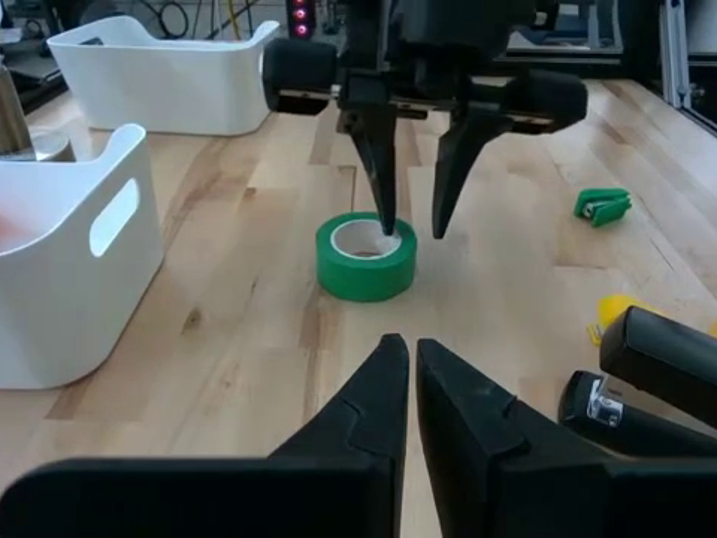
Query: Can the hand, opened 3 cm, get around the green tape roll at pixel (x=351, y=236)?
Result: no
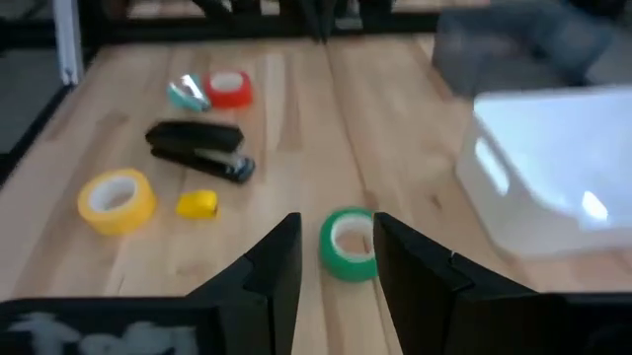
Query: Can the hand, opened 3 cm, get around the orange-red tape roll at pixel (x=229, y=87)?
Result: no
